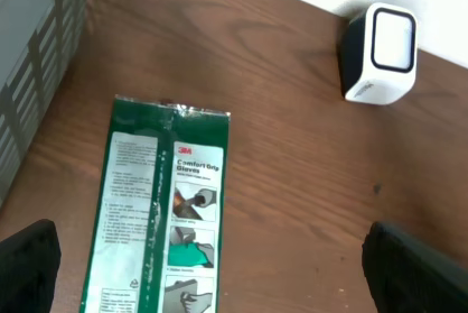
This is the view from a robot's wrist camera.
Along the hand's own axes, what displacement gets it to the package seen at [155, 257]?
left 5.7 centimetres, down 23.4 centimetres, forward 20.5 centimetres

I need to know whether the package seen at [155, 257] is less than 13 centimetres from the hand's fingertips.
no

